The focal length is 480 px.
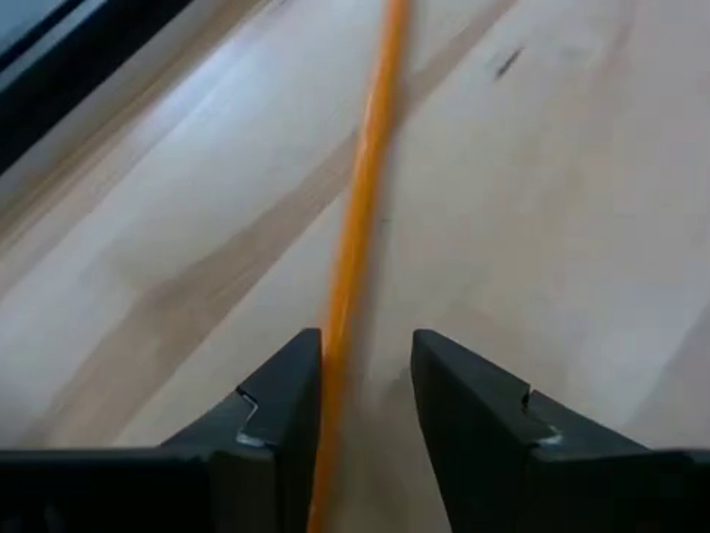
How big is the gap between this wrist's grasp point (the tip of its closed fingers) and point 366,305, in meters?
0.013

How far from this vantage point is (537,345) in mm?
110

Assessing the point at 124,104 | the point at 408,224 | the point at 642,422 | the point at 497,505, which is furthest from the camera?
the point at 124,104

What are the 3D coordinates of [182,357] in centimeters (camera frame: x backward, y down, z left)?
(-11.7, 2.3, 4.3)

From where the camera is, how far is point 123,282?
12.6 cm

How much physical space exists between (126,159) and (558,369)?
131 mm

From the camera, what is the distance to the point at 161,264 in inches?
5.00

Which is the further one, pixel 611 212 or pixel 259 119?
pixel 259 119

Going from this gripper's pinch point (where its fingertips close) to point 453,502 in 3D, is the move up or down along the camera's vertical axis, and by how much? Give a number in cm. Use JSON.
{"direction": "down", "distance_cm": 2.1}

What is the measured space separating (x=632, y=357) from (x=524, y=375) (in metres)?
0.023

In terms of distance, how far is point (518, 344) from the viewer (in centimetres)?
11.0

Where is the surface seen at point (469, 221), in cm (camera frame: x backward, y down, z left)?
(-12.3, -1.1, -2.9)

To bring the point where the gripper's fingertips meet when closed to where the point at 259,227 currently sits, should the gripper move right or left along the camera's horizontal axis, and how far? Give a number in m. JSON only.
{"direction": "left", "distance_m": 0.030}

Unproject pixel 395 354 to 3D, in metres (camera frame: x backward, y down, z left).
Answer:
(-0.112, 0.020, -0.009)

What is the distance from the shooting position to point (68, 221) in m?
0.135

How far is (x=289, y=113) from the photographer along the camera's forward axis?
5.57 inches

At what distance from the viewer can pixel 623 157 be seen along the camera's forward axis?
4.92 inches

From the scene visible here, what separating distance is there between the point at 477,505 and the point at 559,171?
87 millimetres

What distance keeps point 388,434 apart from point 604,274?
0.062 meters

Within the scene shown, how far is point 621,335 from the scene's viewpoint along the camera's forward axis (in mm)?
109

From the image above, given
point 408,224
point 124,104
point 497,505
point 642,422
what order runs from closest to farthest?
point 497,505 < point 642,422 < point 408,224 < point 124,104

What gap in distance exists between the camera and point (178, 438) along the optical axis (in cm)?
5.9

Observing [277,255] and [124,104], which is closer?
[277,255]

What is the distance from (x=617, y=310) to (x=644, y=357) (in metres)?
0.011

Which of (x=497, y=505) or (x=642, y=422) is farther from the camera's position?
(x=642, y=422)

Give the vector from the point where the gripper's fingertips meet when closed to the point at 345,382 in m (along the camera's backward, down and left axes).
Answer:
(-0.001, 0.007, 0.007)

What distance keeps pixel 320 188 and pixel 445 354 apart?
0.061m
